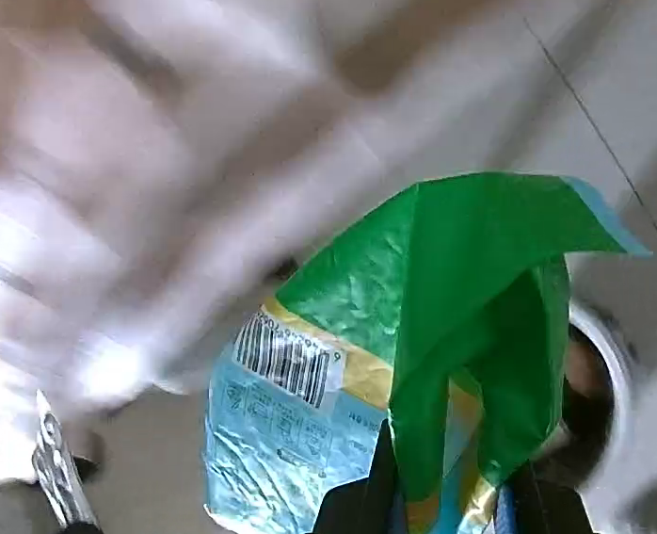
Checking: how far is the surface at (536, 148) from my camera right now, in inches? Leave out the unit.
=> 30.6
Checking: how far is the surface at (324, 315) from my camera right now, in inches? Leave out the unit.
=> 5.0
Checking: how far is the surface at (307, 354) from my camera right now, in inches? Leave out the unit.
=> 5.1
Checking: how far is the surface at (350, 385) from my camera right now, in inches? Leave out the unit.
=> 4.9
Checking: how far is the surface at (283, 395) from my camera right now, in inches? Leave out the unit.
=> 5.3
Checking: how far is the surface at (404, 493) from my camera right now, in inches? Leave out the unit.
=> 3.9
